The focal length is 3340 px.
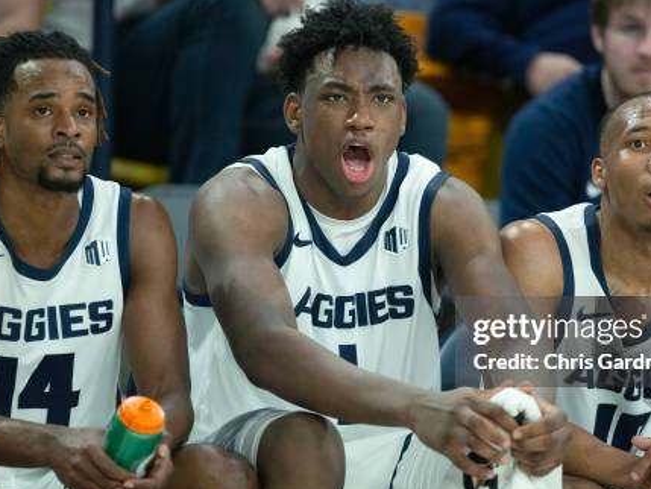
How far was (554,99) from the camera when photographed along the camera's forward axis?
10.9m

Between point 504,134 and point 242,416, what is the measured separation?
5.10 meters

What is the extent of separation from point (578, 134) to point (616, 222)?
210cm

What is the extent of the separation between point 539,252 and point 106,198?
1120 millimetres

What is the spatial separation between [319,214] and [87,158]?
2.29ft

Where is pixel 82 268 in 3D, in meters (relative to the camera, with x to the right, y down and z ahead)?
(-0.60, 0.06, 8.34)

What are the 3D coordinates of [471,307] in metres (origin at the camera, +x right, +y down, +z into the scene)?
(0.36, 0.16, 8.30)

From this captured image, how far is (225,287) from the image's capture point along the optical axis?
8.06 metres

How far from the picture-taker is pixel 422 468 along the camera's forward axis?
26.1 ft

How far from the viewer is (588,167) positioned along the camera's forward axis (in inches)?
423

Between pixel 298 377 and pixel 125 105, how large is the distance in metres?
4.36

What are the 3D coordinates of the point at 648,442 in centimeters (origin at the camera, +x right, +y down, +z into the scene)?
(77, 47, 793)

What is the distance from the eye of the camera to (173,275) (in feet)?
27.5

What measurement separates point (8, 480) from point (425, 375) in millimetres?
1256

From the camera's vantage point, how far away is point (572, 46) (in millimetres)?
12724

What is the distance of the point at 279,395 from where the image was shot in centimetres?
786

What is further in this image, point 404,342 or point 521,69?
point 521,69

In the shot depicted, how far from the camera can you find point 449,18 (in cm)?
1273

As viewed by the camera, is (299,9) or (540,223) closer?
(540,223)

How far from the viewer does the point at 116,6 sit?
11778 mm
